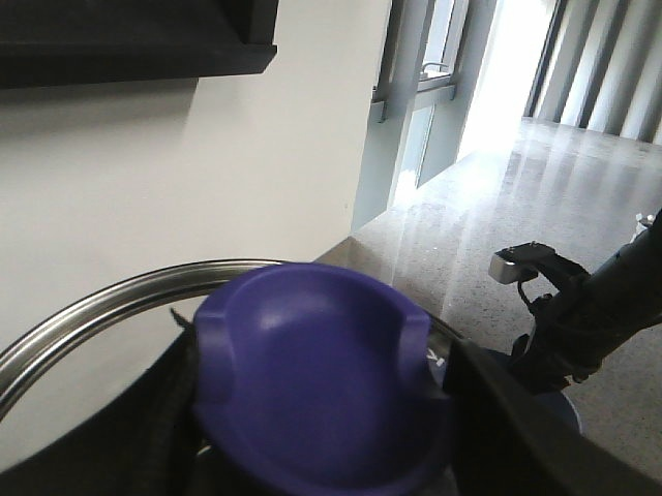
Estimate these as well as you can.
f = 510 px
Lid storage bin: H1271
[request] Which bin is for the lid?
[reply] Bin H1271
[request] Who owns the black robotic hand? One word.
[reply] Unknown
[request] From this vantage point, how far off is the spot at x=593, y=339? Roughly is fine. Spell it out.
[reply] four hundred thirty-three millimetres
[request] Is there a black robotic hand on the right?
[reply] Yes, a black robotic hand is on the right side.
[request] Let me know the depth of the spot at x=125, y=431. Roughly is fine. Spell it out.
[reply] sixty-eight millimetres
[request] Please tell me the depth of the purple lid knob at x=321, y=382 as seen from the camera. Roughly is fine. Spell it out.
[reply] one hundred seven millimetres
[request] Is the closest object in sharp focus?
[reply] No, the closest object is blurry.
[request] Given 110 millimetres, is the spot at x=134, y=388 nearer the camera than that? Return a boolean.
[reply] true
